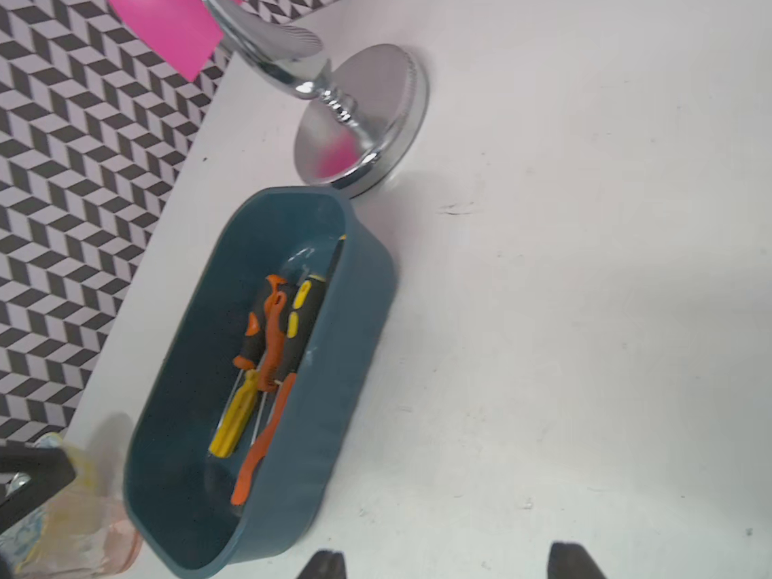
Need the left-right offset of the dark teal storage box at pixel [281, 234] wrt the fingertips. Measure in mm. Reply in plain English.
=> Lining my fingers up with the dark teal storage box at pixel [281, 234] takes a sideways move of 121 millimetres to the left.
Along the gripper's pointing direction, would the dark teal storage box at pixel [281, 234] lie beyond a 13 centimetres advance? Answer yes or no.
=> Yes
